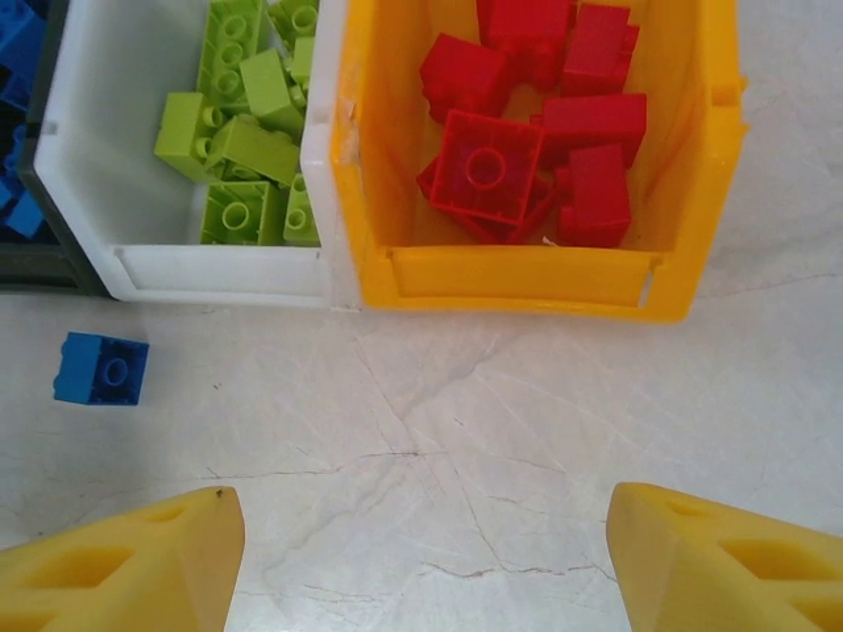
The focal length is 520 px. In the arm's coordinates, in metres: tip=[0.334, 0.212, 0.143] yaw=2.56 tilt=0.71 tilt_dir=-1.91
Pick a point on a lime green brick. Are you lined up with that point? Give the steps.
Lime green brick: pixel (239, 26)
Going straight down, the gripper lands at: (485, 469)
Offset right in the picture ≈ -0.119 m
Offset up in the picture ≈ 0.226 m
Picture right, in the arm's axes = (cos(yaw), sin(yaw)) = (cos(2.56), sin(2.56)) = (-0.836, 0.549)
Picture up, in the arm's axes = (-sin(yaw), cos(yaw)) = (-0.549, -0.836)
Move = offset right * picture right + offset up * picture up = -0.119 * (-0.836, 0.549) + 0.226 * (-0.549, -0.836) = (-0.025, -0.254) m
Goal = tip + move = (0.334, 0.212) + (-0.025, -0.254) = (0.309, -0.042) m
Distance to move = sqrt((-0.025)^2 + (-0.254)^2) = 0.255 m
Lined up (within 0.02 m)? 0.255 >= 0.02, so no
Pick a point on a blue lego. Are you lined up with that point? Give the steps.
Blue lego: pixel (100, 374)
Going straight down, the gripper lands at: (485, 469)
Offset right in the picture ≈ -0.172 m
Offset up in the picture ≈ 0.043 m
Picture right, in the arm's axes = (cos(yaw), sin(yaw)) = (cos(2.56), sin(2.56)) = (-0.836, 0.549)
Picture up, in the arm's axes = (-sin(yaw), cos(yaw)) = (-0.549, -0.836)
Move = offset right * picture right + offset up * picture up = -0.172 * (-0.836, 0.549) + 0.043 * (-0.549, -0.836) = (0.120, -0.130) m
Goal = tip + move = (0.334, 0.212) + (0.120, -0.130) = (0.454, 0.082) m
Distance to move = sqrt(0.120^2 + (-0.130)^2) = 0.177 m
Lined up (within 0.02 m)? 0.177 >= 0.02, so no
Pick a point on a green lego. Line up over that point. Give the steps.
Green lego: pixel (191, 121)
Going straight down, the gripper lands at: (485, 469)
Offset right in the picture ≈ -0.126 m
Offset up in the picture ≈ 0.157 m
Picture right, in the arm's axes = (cos(yaw), sin(yaw)) = (cos(2.56), sin(2.56)) = (-0.836, 0.549)
Picture up, in the arm's axes = (-sin(yaw), cos(yaw)) = (-0.549, -0.836)
Move = offset right * picture right + offset up * picture up = -0.126 * (-0.836, 0.549) + 0.157 * (-0.549, -0.836) = (0.019, -0.200) m
Goal = tip + move = (0.334, 0.212) + (0.019, -0.200) = (0.353, 0.012) m
Distance to move = sqrt(0.019^2 + (-0.200)^2) = 0.201 m
Lined up before the move (within 0.02 m)? 0.201 >= 0.02, so no
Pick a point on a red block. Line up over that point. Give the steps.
Red block: pixel (466, 78)
Going straight down, the gripper lands at: (485, 469)
Offset right in the picture ≈ 0.003 m
Offset up in the picture ≈ 0.156 m
Picture right, in the arm's axes = (cos(yaw), sin(yaw)) = (cos(2.56), sin(2.56)) = (-0.836, 0.549)
Picture up, in the arm's axes = (-sin(yaw), cos(yaw)) = (-0.549, -0.836)
Move = offset right * picture right + offset up * picture up = 0.003 * (-0.836, 0.549) + 0.156 * (-0.549, -0.836) = (-0.088, -0.129) m
Goal = tip + move = (0.334, 0.212) + (-0.088, -0.129) = (0.246, 0.083) m
Distance to move = sqrt((-0.088)^2 + (-0.129)^2) = 0.156 m
Lined up before the move (within 0.02 m)? 0.156 >= 0.02, so no
